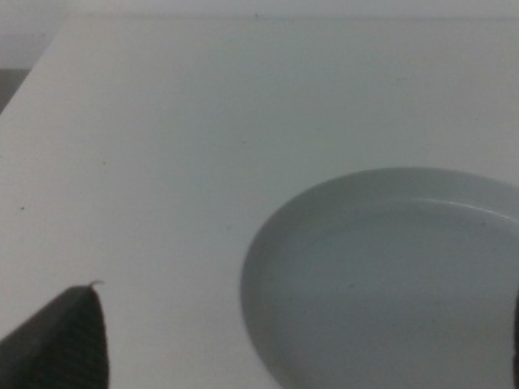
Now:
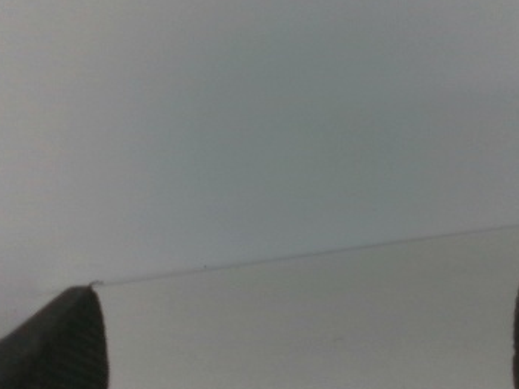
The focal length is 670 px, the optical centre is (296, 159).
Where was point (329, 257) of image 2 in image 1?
[390, 20]
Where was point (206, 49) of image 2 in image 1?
out of view
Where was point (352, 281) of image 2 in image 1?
[414, 38]
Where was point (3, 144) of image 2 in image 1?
out of view
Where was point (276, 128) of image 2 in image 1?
out of view
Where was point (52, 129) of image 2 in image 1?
out of view
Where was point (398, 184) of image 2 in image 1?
out of view
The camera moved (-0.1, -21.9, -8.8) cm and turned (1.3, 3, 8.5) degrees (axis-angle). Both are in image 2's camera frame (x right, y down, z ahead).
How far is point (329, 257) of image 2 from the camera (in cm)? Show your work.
Match in image 1: (390, 20)
Lens distortion: small
Without the rotation = (390, 20) rotated by (-1.3, -3, -8.5) degrees = (334, 27)
Shift in y = 27 − 257 = -230 px
Pixels from centre = 27 − 159 = -132 px
Depth = (focal length × move down − pixels from centre × move ahead) ÷ shift = (670 × (-21.9) − (-132) × (-8.8)) ÷ (-230) = (-14673 − 1161.6) ÷ (-230) = -15834.6 ÷ (-230) = 68.8 cm
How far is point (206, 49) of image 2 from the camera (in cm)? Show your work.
Match in image 1: out of view, so can't triangulate
Estimated depth ≈ 58.4 cm
